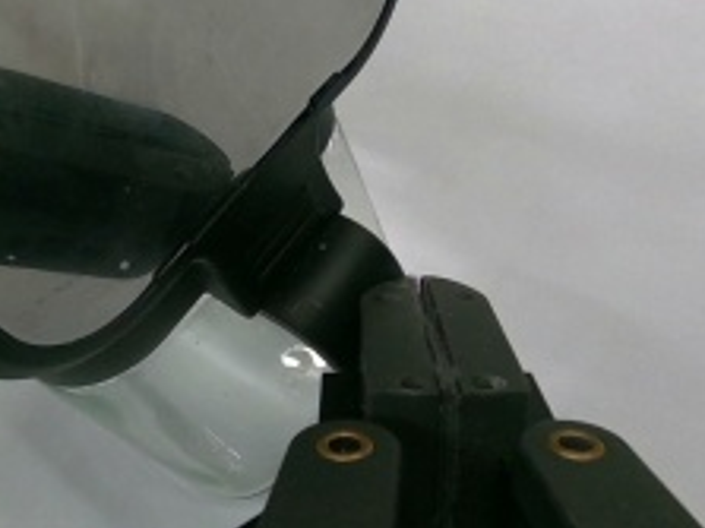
**how far away is the spot at pixel column 393, row 23 from the camera in this shot
Write numbers in words.**
Two hundred fifty-two millimetres

**Judge whether the spot at pixel column 472, row 42 lies more than 400 millimetres away from the camera.**
No

**how far past the spot at pixel column 396, row 447 is the spot at pixel column 507, row 257, depth-wise
Write numbers in words.**
One hundred twelve millimetres

**what depth is the spot at pixel column 26, row 412 at
Write numbers in words.**
One hundred ninety-seven millimetres

**The spot at pixel column 545, row 425 and the spot at pixel column 633, row 112: which is further from the camera?**
The spot at pixel column 633, row 112

